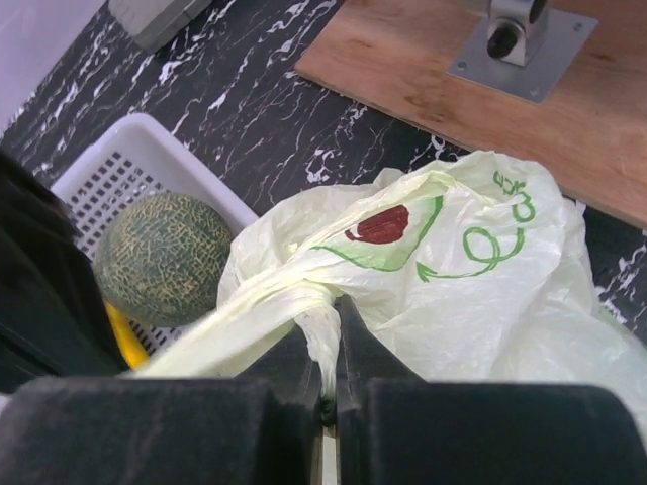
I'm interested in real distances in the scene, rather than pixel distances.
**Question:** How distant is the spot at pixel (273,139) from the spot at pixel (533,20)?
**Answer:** 28.1 centimetres

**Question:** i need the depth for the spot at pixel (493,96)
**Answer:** 40.3 centimetres

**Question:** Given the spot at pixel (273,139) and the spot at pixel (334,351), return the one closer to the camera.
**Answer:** the spot at pixel (334,351)

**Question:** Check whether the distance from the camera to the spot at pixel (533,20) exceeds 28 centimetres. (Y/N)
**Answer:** Y

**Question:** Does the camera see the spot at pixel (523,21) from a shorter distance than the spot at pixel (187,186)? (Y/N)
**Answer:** Y

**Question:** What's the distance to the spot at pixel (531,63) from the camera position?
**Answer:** 39.8 centimetres

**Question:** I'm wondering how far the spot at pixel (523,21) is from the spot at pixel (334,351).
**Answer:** 37.3 centimetres

